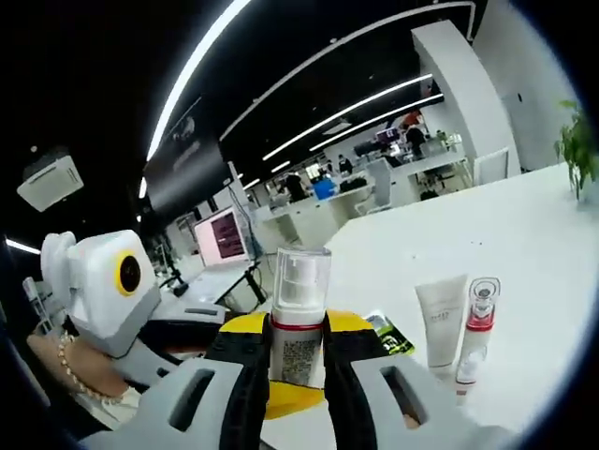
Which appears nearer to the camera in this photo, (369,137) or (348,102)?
(348,102)

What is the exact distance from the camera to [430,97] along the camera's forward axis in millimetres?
3588

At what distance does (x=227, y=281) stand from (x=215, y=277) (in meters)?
0.122

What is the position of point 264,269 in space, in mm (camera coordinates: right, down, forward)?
(-566, 765, 3412)

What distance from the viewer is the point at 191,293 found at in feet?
2.278

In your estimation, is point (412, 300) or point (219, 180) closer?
point (412, 300)

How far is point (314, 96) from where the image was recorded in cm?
336.5

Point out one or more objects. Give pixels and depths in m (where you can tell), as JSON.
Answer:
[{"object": "white tube", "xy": [440, 314], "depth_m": 0.161}, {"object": "slim red-banded bottle", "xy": [476, 322]}, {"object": "pump bottle", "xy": [299, 322], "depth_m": 0.094}, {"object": "table", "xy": [524, 225]}, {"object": "green packet", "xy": [386, 335], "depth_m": 0.326}]

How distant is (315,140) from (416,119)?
3.023 metres

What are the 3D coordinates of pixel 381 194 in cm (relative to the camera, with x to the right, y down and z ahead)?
(96.5, -35.8, 209.9)

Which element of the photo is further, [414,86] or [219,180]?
[414,86]

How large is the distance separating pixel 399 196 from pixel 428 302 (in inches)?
84.93

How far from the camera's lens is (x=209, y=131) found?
0.570 m

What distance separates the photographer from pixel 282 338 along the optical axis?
9.3 centimetres

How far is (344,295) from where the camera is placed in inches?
21.20

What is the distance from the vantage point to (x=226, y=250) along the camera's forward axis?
2.648 feet

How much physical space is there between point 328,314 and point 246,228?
700 mm

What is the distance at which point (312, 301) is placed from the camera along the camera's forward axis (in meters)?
0.096
